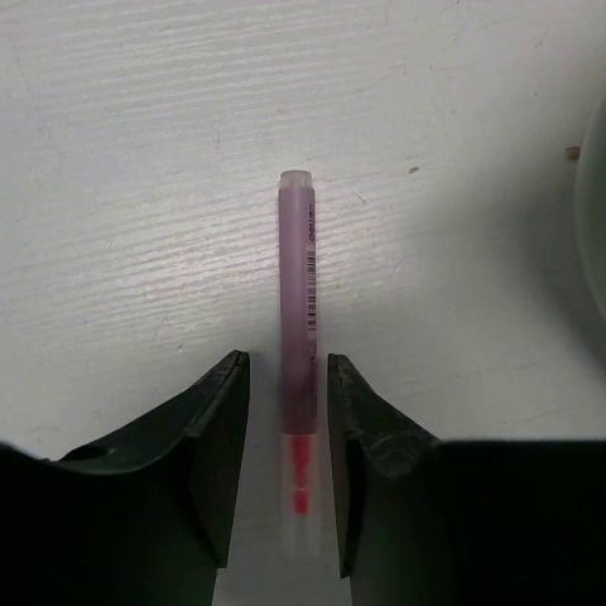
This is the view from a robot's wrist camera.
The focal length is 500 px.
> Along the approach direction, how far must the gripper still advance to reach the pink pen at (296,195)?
approx. 1.9 in
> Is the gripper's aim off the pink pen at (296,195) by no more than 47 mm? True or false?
true
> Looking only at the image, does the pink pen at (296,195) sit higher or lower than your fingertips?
higher
